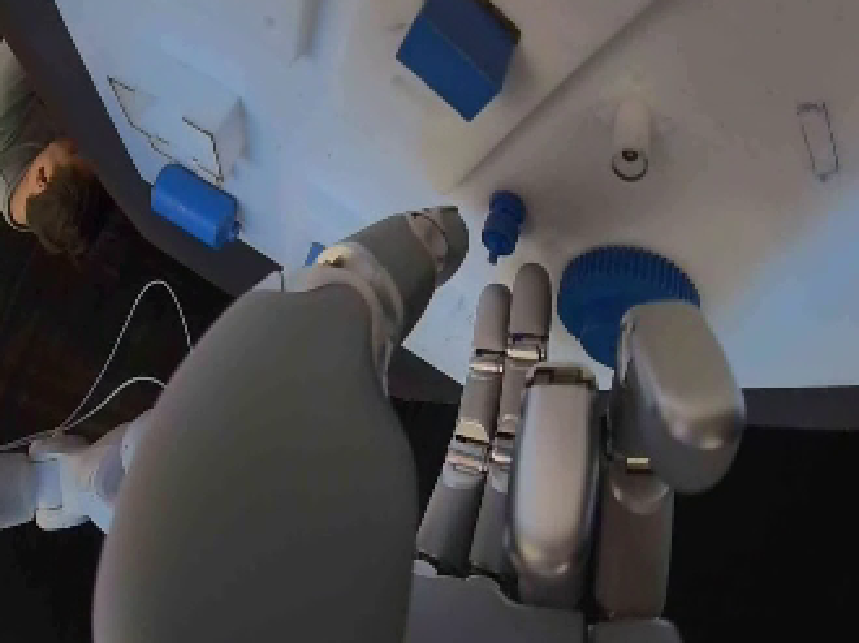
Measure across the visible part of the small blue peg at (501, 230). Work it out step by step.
True size ≈ 2.3 cm
Opposite edges: (494, 262), (511, 194)
Apparent size = √((511 - 494)² + (262 - 194)²) = 70 px
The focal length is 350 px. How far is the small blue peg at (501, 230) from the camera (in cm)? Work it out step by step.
Distance = focal length × true size / apparent size = 350 × 2.3 / 70 = 11.5 cm
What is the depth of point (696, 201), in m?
0.08
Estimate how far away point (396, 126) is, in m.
0.11
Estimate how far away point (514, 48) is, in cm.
6.6
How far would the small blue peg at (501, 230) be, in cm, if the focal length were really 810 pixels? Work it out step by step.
Distance = focal length × true size / apparent size = 810 × 2.3 / 70 = 26.6 cm
